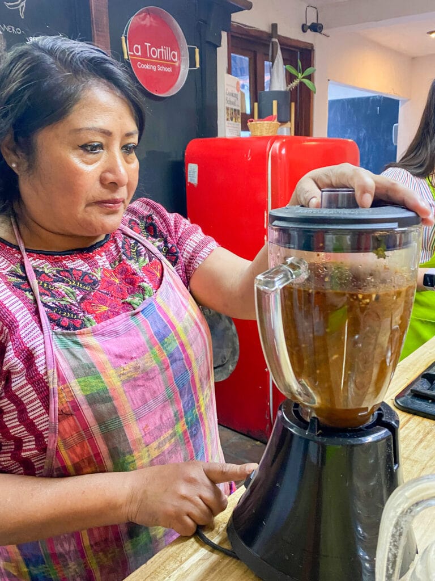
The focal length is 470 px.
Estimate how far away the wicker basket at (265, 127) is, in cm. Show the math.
Endpoints: (248, 126), (279, 126)
Actual span ≈ 14.2 cm
Apparent span = 279 − 248 = 31 px
Depth = focal length × actual span ÷ apparent span = 470 × 14.2 ÷ 31 = 215.3 cm
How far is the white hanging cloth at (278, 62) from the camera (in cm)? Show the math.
Endpoints: (277, 40), (273, 91)
Actual span ≈ 25.9 cm
Apparent span = √((277 − 273)² + (91 − 40)²) = 51 px
Depth = focal length × actual span ÷ apparent span = 470 × 25.9 ÷ 51 = 238.7 cm
